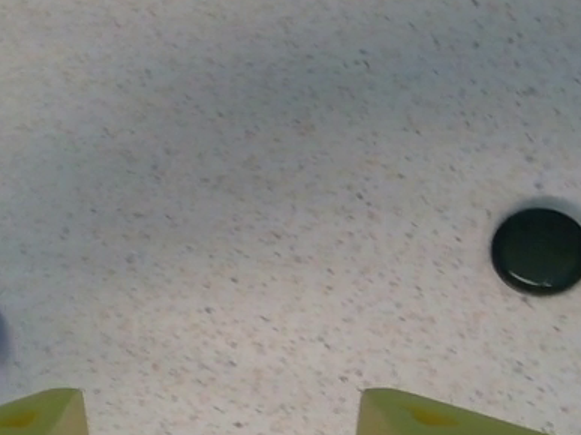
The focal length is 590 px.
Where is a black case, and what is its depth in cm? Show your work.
Position in the image: (539, 248)
Endpoints: (541, 207), (541, 296)
Apparent size = 296 − 207 = 89 px
True size ≈ 4.8 cm
Depth = focal length × true size ÷ apparent size = 590 × 4.8 ÷ 89 = 31.8 cm
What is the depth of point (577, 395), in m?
0.301
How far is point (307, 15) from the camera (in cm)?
43.6
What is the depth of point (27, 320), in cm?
44.3
